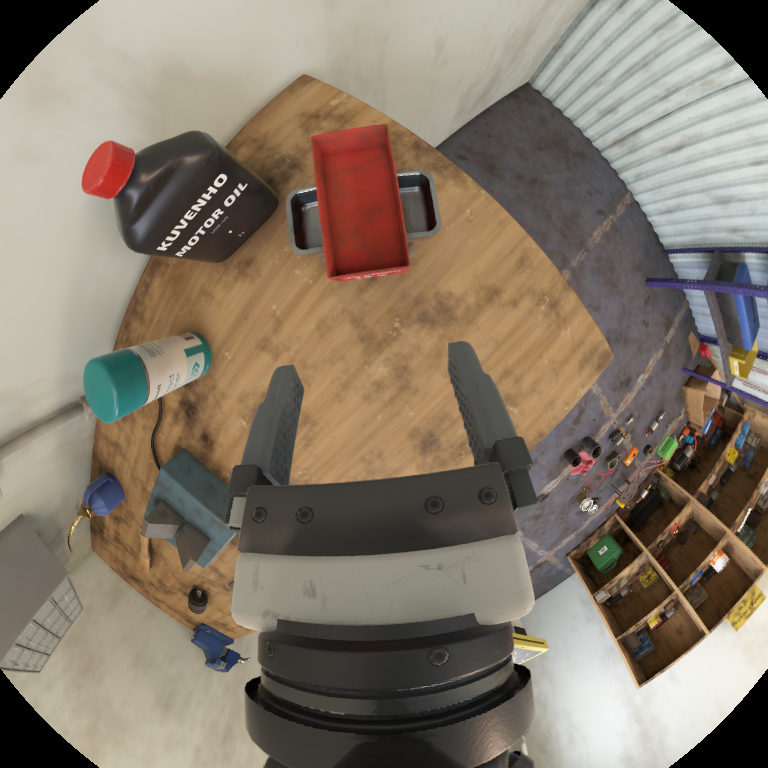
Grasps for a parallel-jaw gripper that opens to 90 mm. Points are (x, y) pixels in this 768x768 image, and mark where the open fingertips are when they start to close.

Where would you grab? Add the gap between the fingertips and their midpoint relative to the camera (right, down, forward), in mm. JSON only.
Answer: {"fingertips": [[109, 342], [134, 422]], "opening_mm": 84, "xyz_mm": [-261, -1, 200]}

